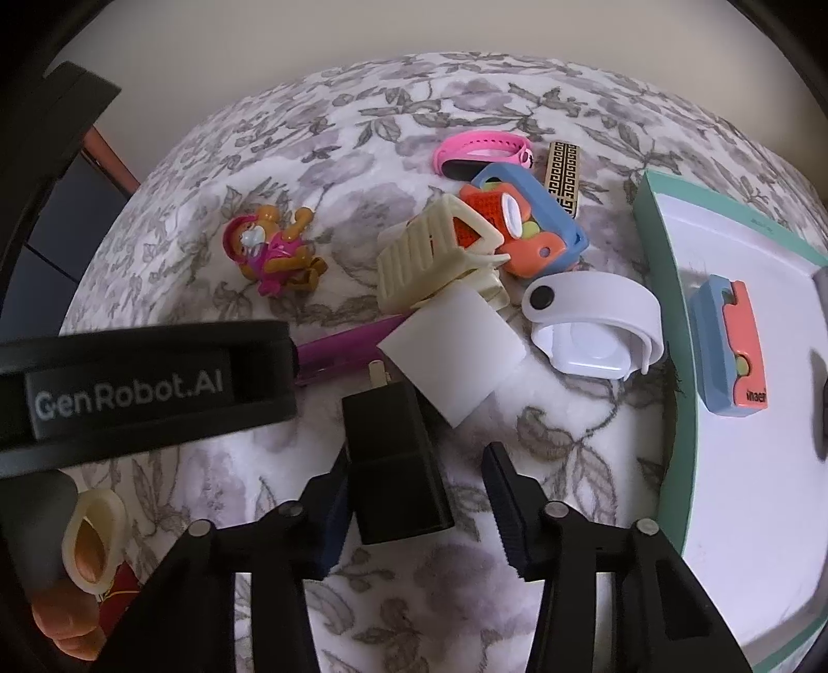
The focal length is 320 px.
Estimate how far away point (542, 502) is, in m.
0.082
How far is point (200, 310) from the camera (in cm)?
19.0
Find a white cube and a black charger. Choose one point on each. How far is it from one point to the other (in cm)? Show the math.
White cube: pixel (453, 357), depth: about 11.5 cm
Black charger: pixel (394, 461), depth: about 9.9 cm
Offset in the image plane: about 3.9 cm
Depth offset = 11.5 - 9.9 = 1.6 cm
Distance = sqrt(offset in the image plane^2 + depth offset^2) = sqrt(3.9^2 + 1.6^2) = 4.2 cm
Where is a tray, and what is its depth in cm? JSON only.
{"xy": [668, 290], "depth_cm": 11.0}
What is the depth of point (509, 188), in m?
0.134
